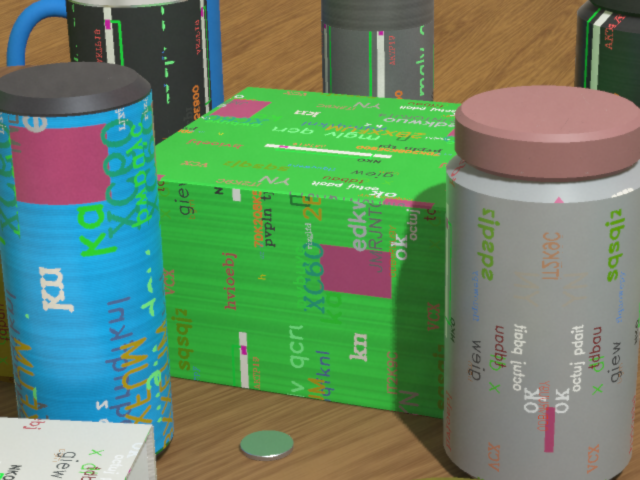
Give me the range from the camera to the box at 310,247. Around 0.520 m.
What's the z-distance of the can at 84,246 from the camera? Around 0.457 m.
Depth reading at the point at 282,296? Around 0.531 m.
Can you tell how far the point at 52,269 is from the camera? Around 0.459 m.
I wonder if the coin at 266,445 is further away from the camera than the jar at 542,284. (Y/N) Y.
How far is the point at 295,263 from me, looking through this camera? Around 0.524 m.
